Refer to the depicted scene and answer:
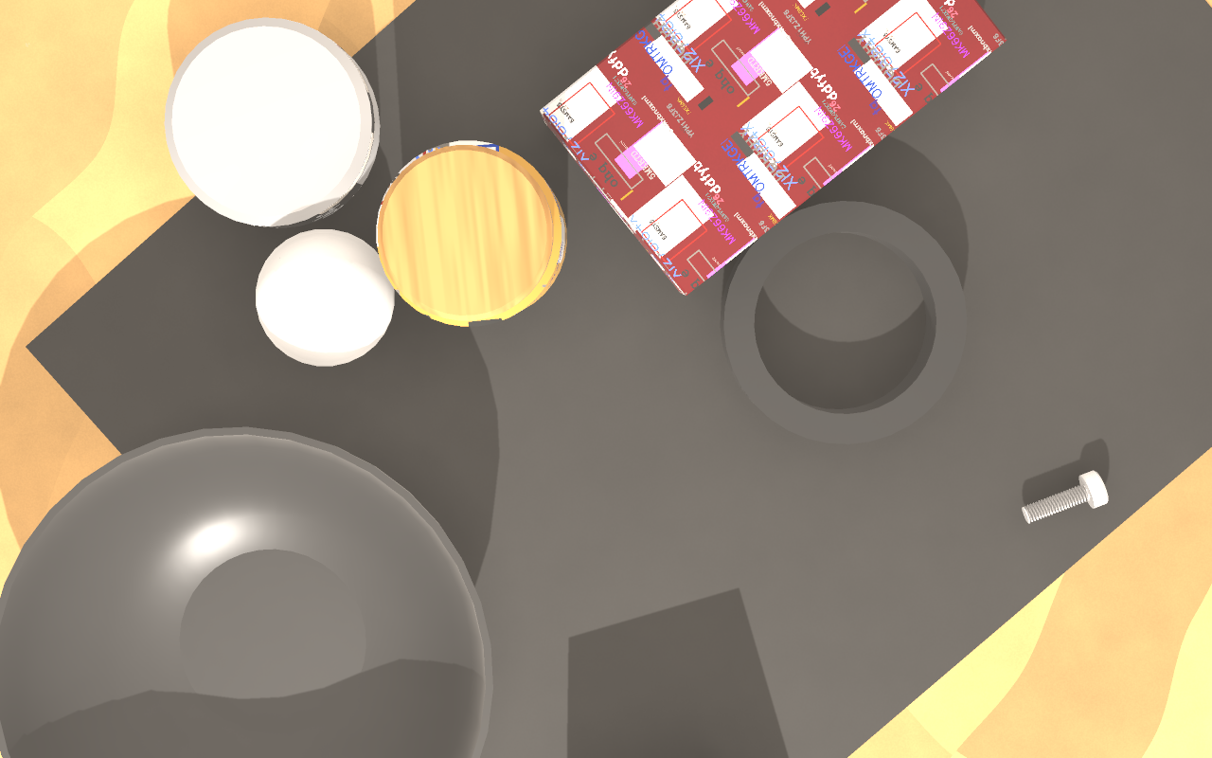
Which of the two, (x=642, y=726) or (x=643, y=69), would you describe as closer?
(x=643, y=69)

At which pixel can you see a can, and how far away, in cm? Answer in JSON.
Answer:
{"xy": [272, 123], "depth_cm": 73.2}

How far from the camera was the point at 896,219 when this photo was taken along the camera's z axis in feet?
2.448

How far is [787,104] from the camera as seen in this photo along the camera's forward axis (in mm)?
706

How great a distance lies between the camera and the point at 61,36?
2.511 feet

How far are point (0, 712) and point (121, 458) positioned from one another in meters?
0.113

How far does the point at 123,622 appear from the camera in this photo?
0.767 metres

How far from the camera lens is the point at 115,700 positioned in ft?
2.511

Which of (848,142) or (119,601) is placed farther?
(119,601)

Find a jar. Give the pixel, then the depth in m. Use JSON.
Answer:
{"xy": [471, 233], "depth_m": 0.647}

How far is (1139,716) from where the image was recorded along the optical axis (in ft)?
2.575

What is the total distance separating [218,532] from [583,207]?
0.210 meters

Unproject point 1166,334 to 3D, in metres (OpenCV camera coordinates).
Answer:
(0.241, -0.019, 0.773)

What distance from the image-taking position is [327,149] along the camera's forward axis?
0.733m

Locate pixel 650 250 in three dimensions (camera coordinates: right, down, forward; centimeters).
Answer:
(1.8, -5.1, 71.0)

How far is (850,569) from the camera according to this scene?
0.780 meters

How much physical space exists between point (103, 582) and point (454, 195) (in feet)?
0.803

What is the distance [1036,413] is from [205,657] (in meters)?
0.374
